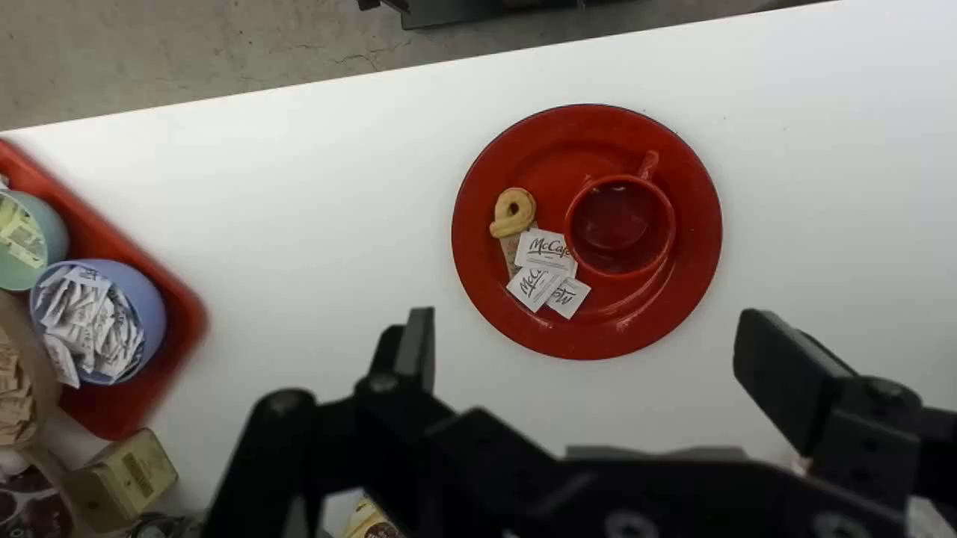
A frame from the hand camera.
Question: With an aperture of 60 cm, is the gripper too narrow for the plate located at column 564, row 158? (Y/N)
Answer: N

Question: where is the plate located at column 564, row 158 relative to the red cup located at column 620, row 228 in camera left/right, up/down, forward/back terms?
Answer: left 5.6 cm, then up 6.9 cm, then back 0.2 cm

